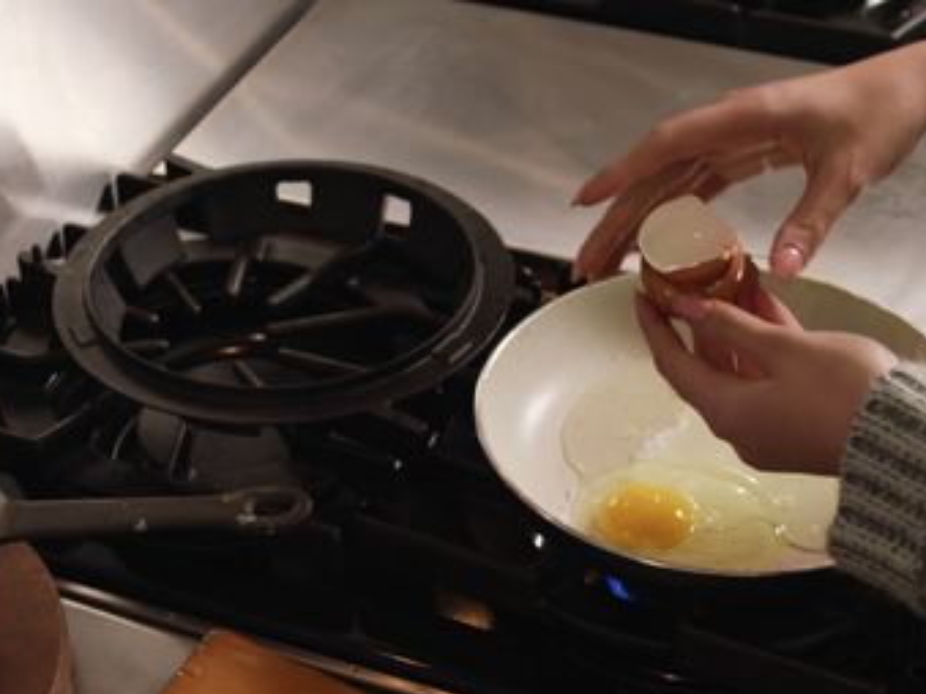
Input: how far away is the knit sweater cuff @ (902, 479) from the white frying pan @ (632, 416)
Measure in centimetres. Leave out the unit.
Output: 27.3
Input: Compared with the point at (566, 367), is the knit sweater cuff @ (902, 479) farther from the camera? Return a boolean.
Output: False
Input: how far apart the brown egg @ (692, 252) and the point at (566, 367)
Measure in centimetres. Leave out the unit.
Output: 13.3
